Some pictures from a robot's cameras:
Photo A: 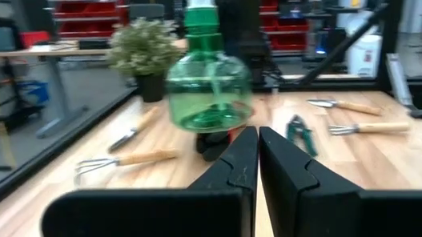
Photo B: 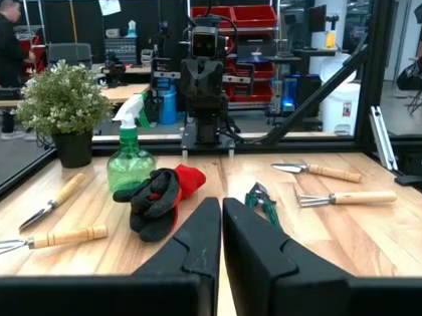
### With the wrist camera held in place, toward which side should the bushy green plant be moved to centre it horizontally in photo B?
right

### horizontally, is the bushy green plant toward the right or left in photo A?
left

